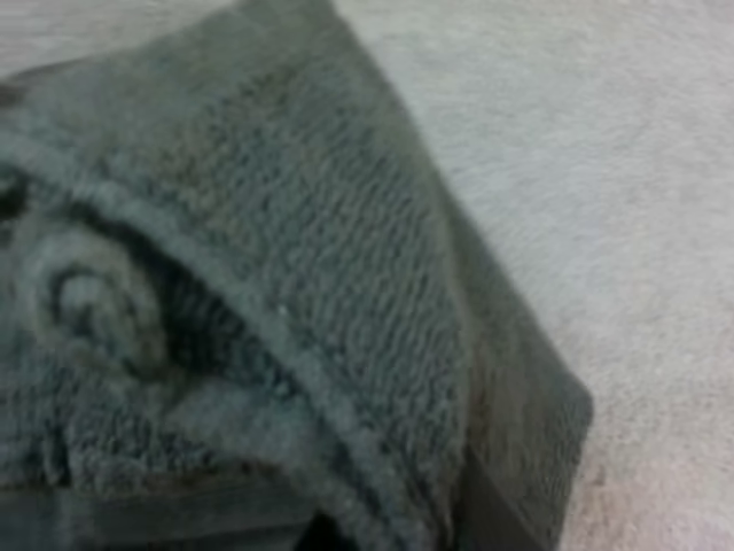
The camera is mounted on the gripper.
is the camera less than 0.38m away from point (x=692, y=215)
Yes

Kindly provide the distance between point (x=617, y=504) and point (x=692, y=215). (Unit: m)
0.122

How far is point (x=458, y=49) from me, looking through this camera? (Unit: m)
0.247

Now find how far point (x=458, y=49) is from point (x=520, y=36). (Unit: m)
0.025

